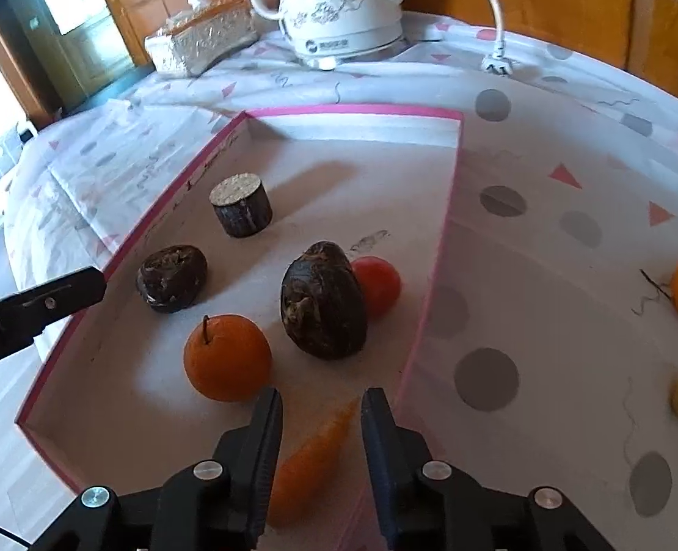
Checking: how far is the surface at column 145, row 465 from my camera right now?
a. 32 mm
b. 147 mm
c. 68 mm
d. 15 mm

b.

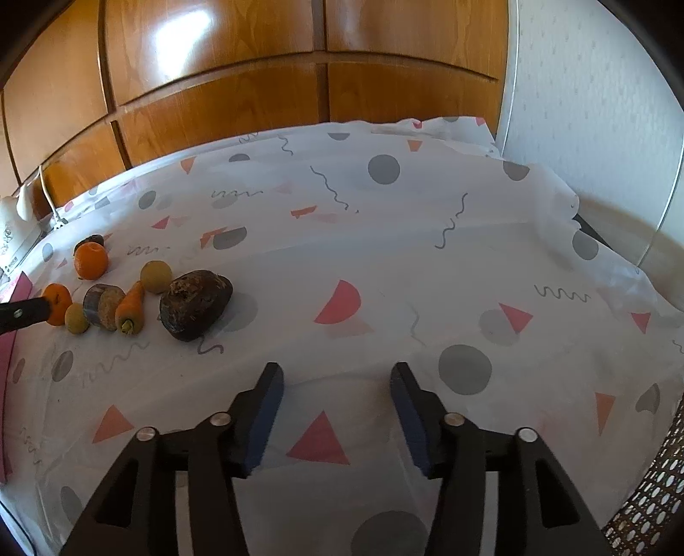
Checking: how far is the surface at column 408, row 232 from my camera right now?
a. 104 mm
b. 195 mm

b.

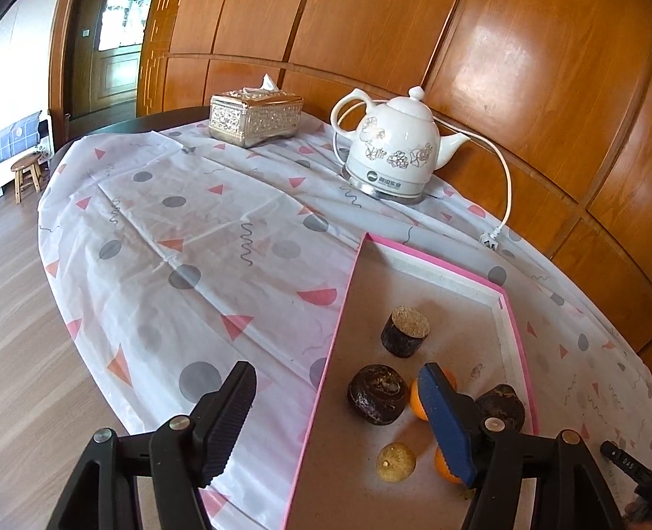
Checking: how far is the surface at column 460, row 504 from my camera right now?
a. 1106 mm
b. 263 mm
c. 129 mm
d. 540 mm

c.

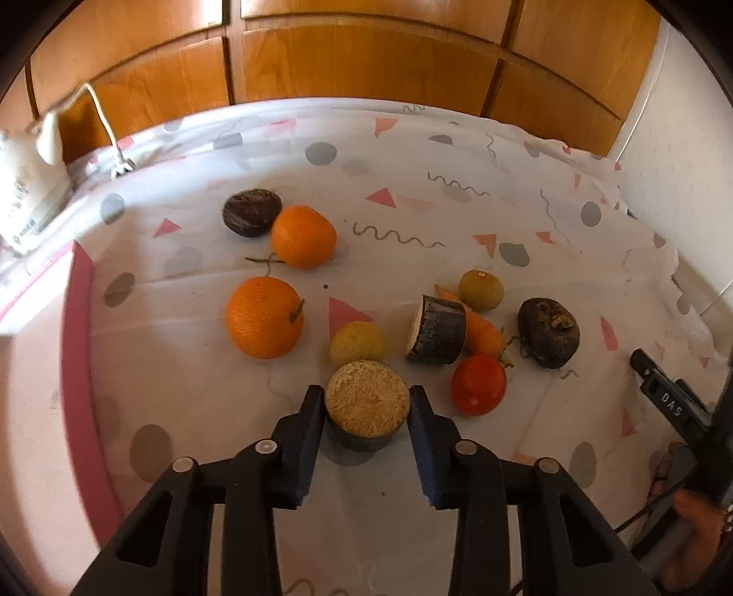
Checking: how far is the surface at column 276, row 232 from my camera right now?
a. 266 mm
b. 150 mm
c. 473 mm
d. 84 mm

b.

